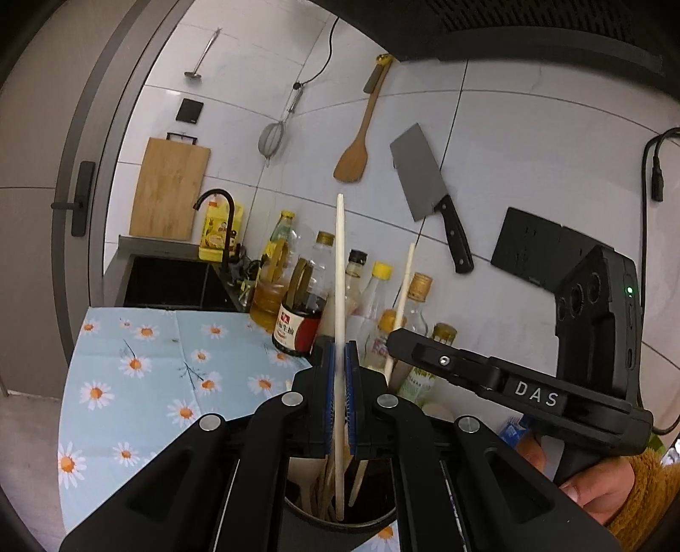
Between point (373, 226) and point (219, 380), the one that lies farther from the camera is point (373, 226).
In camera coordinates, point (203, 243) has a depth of 89 centimetres.
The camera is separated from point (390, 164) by 48 centimetres.
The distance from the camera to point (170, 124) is 66 centimetres.
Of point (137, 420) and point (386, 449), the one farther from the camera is point (137, 420).
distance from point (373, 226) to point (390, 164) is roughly 13 centimetres
